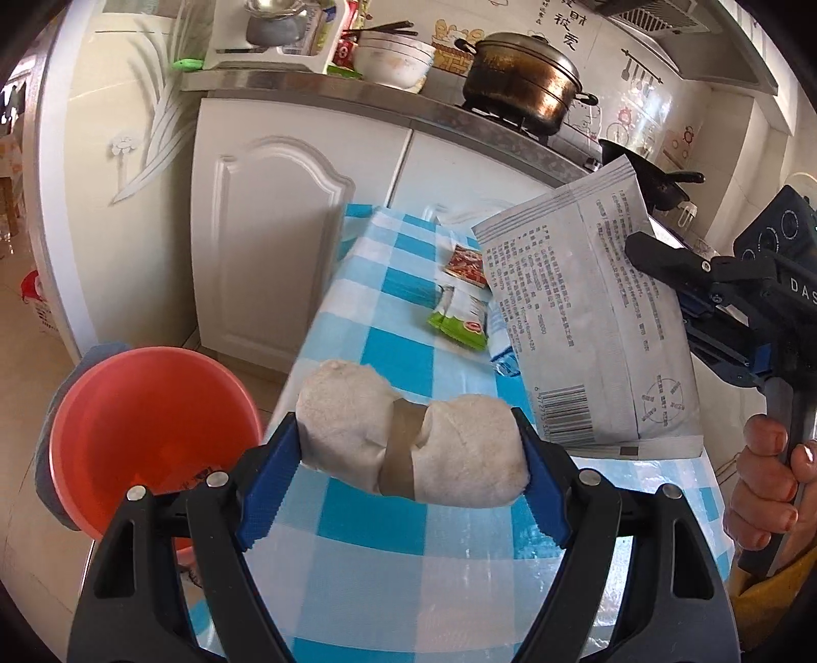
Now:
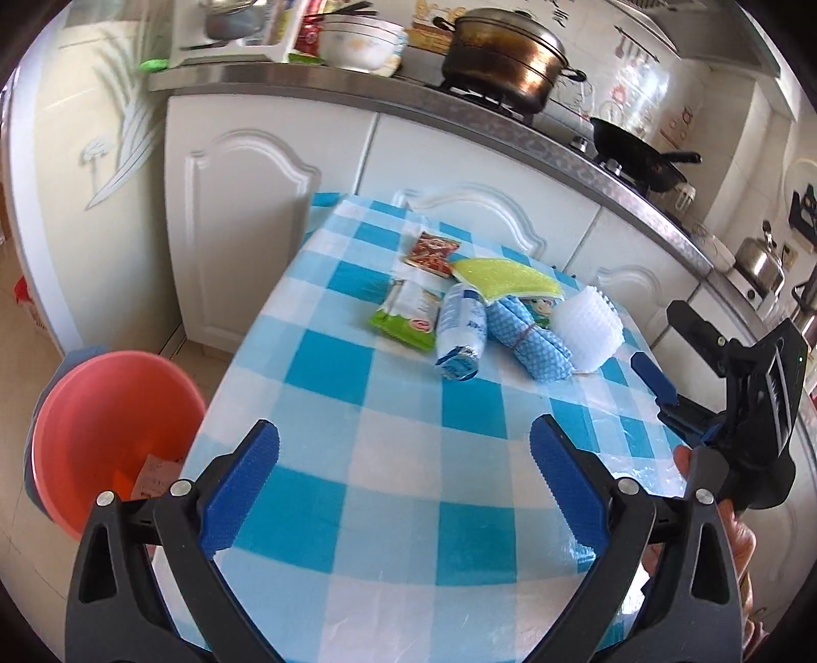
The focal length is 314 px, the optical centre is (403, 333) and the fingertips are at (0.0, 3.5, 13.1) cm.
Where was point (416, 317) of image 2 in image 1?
[469, 319]
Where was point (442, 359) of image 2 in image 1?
[497, 357]
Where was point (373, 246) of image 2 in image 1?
[414, 255]
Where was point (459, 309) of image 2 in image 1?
[505, 314]
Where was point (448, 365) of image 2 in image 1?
[504, 362]
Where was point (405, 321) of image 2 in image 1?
[459, 322]
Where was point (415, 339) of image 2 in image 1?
[469, 339]
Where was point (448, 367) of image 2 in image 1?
[504, 364]
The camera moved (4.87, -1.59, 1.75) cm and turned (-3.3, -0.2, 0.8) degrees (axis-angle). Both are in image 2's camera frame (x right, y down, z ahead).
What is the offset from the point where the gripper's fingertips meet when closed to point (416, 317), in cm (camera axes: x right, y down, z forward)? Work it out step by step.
In image 1: (469, 319)
Lens distortion: small
With the camera's turn undone = (469, 319) rotated by (3.3, 0.2, -0.8) degrees = (470, 300)
Parallax in x = 470 − 416 = 54 px
Pixels from centre = 470 − 403 = 67 px
Depth = (focal length × move right − pixels from centre × move ahead) / parallax = (314 × 4.87 − 67 × 1.75) / 54 = (1529.18 − 117.25) / 54 = 1411.93 / 54 = 26.1 cm
Right of the camera = (x − centre x) × depth / focal length = (416 − 403) × 26.1 / 314 = 1.1 cm
Down from the camera = (y − centre y) × depth / focal length = (317 − 333) × 26.1 / 314 = -1.3 cm
From the fingertips = (right, down, depth) − fingertips = (1.1, -1.3, 26.1) − (0.0, 3.5, 13.1) = (1.1, -4.8, 13.0) cm
If I closed now, would that point be between the fingertips? no
